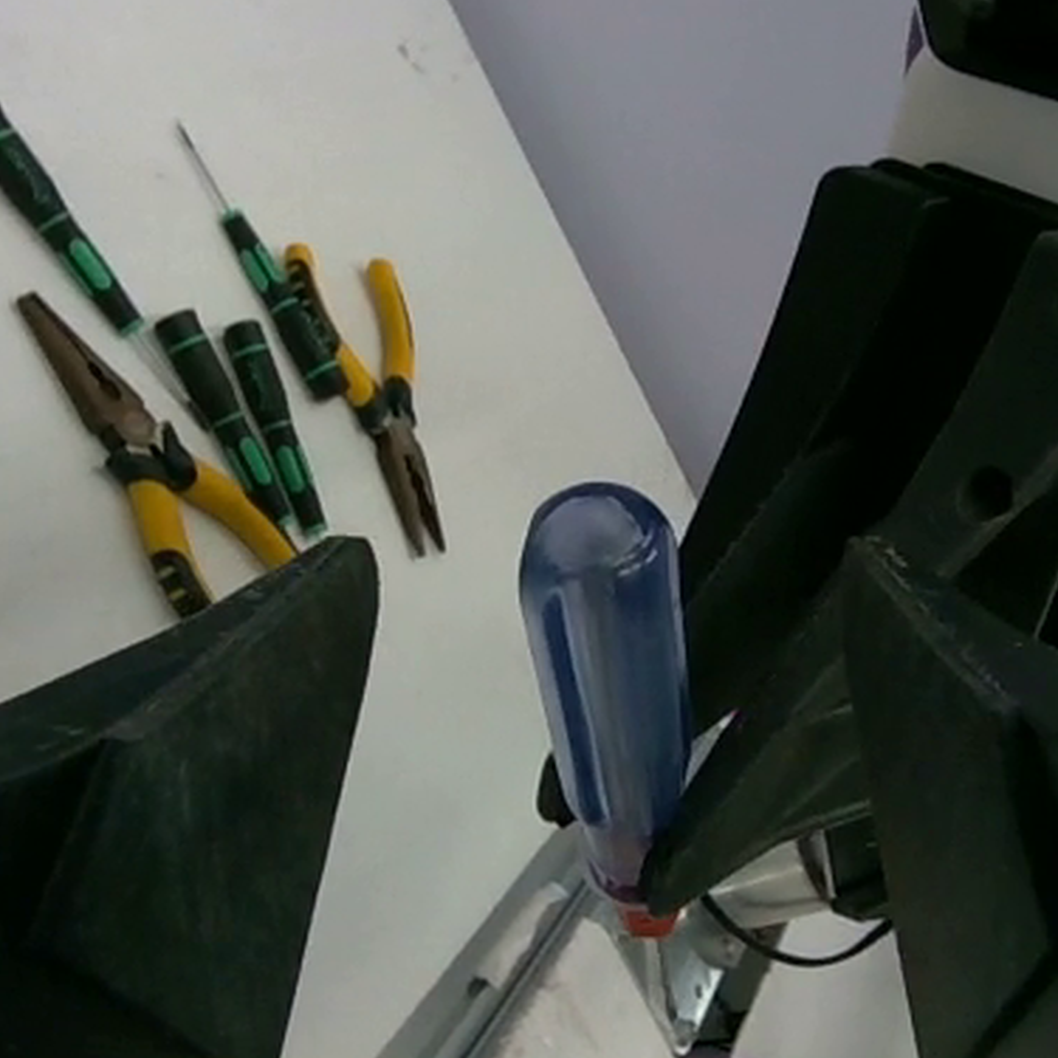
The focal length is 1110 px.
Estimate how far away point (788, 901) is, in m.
0.559
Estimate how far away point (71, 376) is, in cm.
39.6
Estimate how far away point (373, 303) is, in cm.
58.3
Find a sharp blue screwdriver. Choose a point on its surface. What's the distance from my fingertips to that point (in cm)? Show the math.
Where the fingertips would meet: at (604, 559), depth: about 14.9 cm
Sharp blue screwdriver: at (599, 746), depth: about 15.3 cm
Ahead = object depth - fingertip depth = 15.3 - 14.9 = 0.4 cm
Right of the fingertips: about -0.1 cm
Down from the fingertips: about 2.7 cm
Distance = sqrt(ahead^2 + right^2 + down^2) = sqrt(0.4^2 + (-0.1)^2 + 2.7^2) = 2.7 cm
